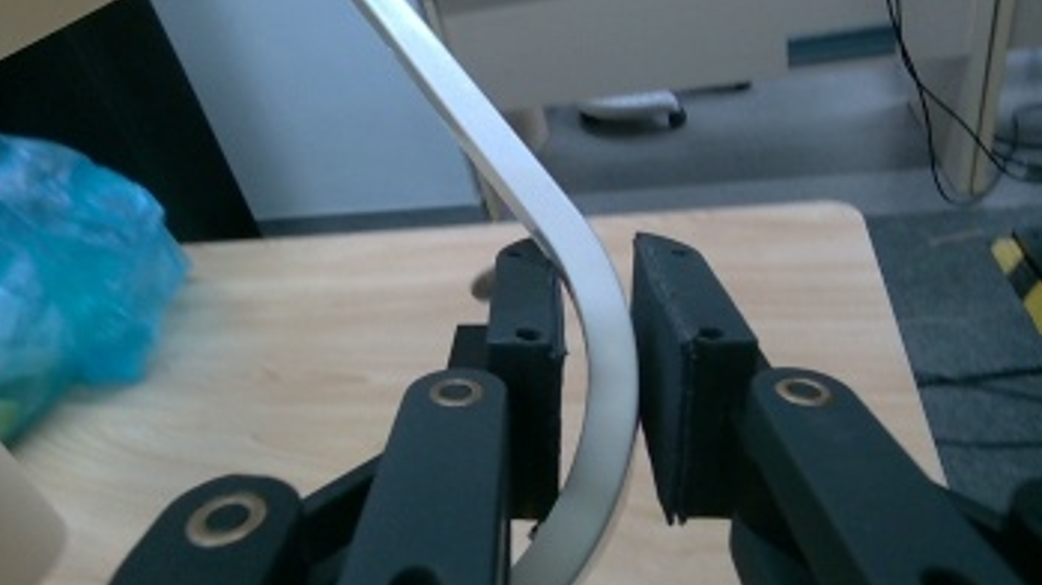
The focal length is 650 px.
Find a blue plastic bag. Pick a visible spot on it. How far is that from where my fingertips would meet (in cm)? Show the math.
Where the fingertips would meet: at (590, 296), depth ≈ 11.2 cm
Blue plastic bag: at (46, 258), depth ≈ 43.3 cm
Ahead = object depth − fingertip depth = 43.3 − 11.2 = 32.1 cm
Right of the fingertips ≈ -34.0 cm
Down from the fingertips ≈ -0.2 cm
Total distance = √(ahead² + right² + down²) = √(32.1² + (-34.0)² + (-0.2)²) = 46.8 cm
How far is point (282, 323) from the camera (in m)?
0.499
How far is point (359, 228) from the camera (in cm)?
193.6
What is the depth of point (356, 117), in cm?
171.6
